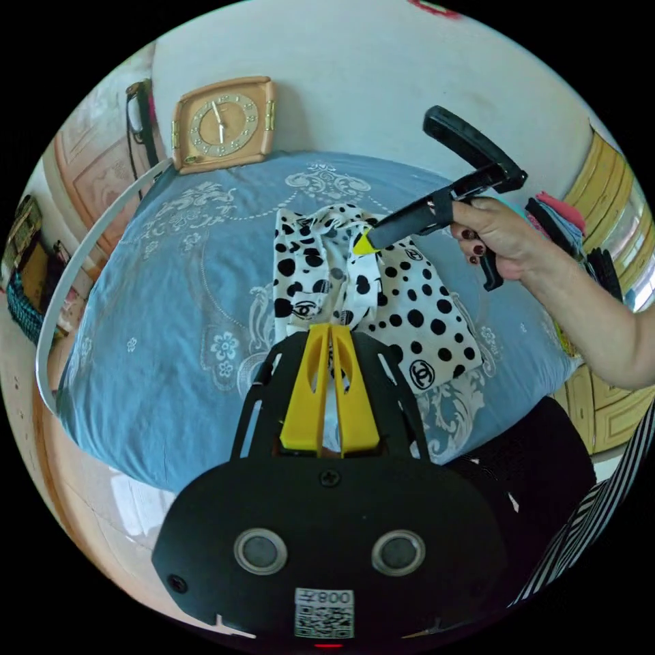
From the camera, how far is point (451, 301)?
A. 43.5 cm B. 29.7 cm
B
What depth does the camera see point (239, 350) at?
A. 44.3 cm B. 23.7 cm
B
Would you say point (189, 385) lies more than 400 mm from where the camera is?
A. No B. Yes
A
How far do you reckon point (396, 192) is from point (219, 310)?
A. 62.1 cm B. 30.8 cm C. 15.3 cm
A
